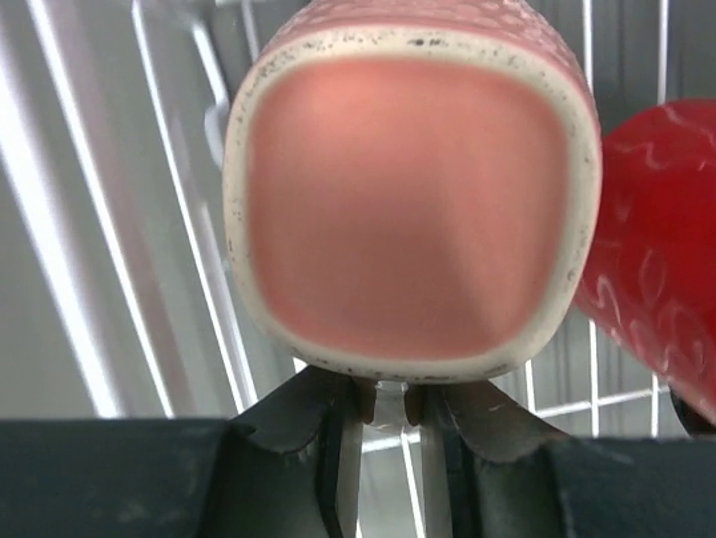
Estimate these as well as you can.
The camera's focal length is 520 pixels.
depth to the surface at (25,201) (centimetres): 21.6
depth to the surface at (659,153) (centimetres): 13.1
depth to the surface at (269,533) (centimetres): 4.8
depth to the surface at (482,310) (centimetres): 7.1
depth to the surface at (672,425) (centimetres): 26.1
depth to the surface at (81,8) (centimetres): 19.4
